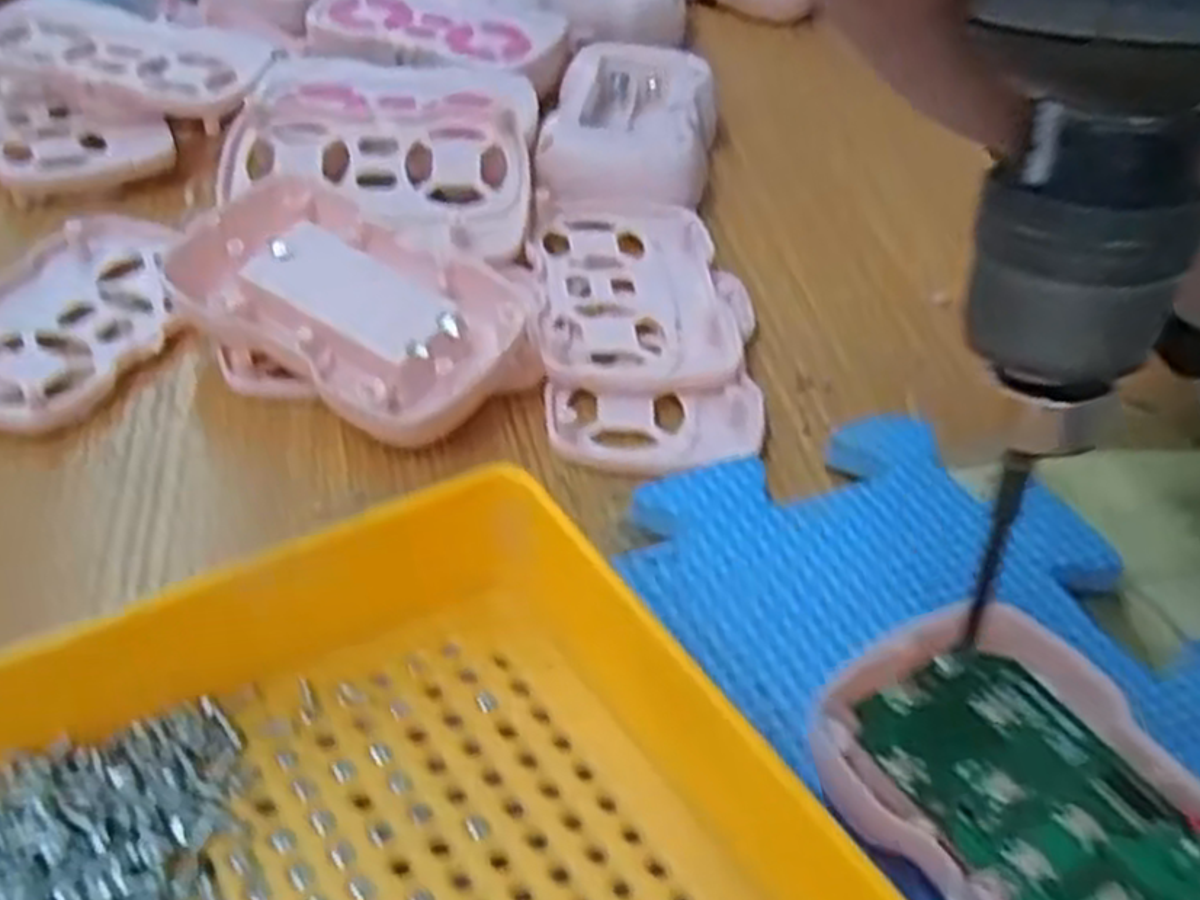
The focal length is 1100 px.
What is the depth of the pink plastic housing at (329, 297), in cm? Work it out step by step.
Endpoints: (192, 223), (526, 385)
Physical size ≈ 9.5 cm
Size in pixels = sqrt((526 - 192)^2 + (385 - 223)^2) = 371 px
Distance = focal length * physical size / size in pixels = 1100 * 9.5 / 371 = 28.2 cm
